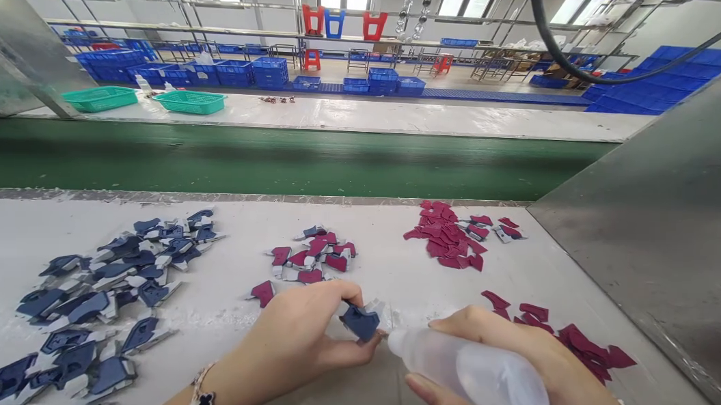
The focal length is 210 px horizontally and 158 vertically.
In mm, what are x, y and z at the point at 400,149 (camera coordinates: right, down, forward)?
(124, -220, 667)

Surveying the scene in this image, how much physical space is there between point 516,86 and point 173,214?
25.022ft

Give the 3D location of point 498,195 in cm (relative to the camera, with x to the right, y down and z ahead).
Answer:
(33.4, -2.4, 55.5)

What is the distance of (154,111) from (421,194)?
40.35 inches

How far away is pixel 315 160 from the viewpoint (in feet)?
1.891

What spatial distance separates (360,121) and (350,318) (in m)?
0.823

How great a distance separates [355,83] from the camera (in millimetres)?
3354

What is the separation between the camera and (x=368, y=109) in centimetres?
92.3

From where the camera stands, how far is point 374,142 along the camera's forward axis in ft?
2.276

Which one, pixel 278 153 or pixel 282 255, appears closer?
pixel 282 255

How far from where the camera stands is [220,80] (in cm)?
296.0

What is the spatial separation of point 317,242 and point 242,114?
0.772 m

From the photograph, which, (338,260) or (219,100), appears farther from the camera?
(219,100)

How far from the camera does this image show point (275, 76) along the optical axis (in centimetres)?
277.6

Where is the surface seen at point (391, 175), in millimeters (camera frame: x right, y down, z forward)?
(76, -91, 550)

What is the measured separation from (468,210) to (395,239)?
0.194 m

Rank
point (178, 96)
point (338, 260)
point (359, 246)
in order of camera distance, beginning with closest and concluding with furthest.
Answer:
point (338, 260) < point (359, 246) < point (178, 96)

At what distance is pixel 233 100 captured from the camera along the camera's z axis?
853mm

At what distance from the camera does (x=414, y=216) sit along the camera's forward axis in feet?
1.452

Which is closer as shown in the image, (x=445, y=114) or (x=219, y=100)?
(x=219, y=100)

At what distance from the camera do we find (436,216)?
45.0 cm

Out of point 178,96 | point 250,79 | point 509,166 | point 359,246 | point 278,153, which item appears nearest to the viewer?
point 359,246

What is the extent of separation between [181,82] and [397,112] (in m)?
4.087
